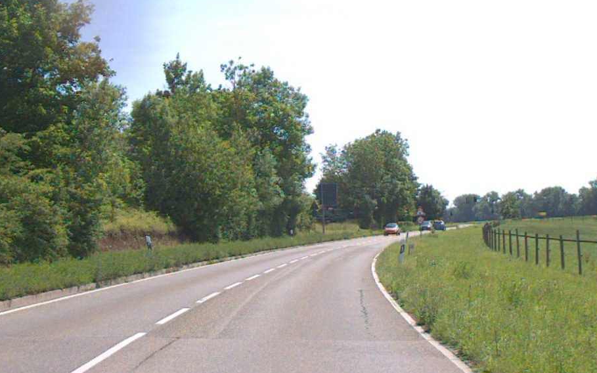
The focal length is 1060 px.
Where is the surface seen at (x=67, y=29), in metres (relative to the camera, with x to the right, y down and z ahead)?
(-9.23, -5.96, 42.55)

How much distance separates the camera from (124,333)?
14.4 m

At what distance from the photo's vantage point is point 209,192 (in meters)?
62.0

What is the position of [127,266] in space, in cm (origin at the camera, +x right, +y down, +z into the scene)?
(-485, 217, 2987)

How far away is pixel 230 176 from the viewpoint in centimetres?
6372

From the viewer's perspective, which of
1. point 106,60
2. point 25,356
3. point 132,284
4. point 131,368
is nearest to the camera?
point 131,368

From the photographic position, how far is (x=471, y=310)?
14.7 metres

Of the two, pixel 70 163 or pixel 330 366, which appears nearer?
pixel 330 366

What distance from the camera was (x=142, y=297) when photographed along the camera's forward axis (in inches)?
838

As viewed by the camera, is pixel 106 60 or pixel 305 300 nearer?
pixel 305 300

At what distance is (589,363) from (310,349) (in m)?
3.58

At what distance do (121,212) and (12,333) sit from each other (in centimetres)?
3977

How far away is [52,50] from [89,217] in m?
7.43

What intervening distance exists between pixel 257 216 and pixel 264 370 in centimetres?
6759

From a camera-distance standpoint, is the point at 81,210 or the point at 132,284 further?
the point at 81,210

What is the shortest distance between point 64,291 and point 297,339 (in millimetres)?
10722

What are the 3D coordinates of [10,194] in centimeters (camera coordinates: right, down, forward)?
(-914, 24, 3354)

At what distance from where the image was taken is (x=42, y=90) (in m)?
39.6

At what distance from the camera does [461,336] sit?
13009 mm

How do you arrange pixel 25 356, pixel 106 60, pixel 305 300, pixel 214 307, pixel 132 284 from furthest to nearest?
pixel 106 60 > pixel 132 284 > pixel 305 300 > pixel 214 307 > pixel 25 356

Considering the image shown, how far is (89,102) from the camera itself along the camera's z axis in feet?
133

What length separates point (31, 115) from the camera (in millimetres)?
43378

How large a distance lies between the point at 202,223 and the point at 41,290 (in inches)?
1587
